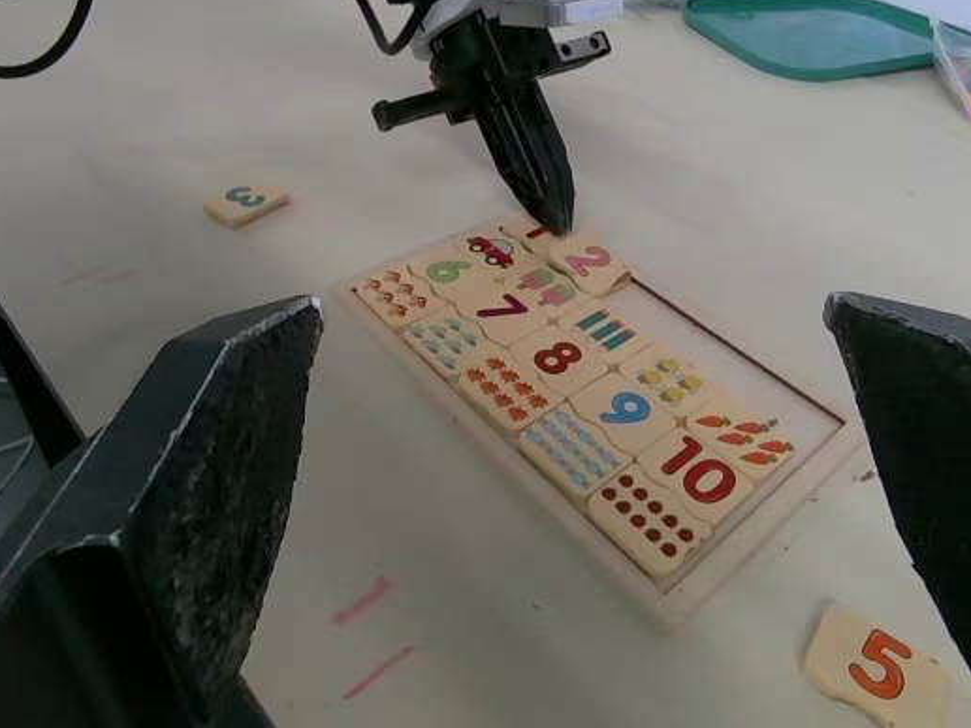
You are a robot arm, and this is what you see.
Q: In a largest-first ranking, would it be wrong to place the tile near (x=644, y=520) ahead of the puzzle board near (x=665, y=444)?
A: yes
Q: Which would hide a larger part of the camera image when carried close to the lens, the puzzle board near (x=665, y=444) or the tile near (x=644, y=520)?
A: the puzzle board
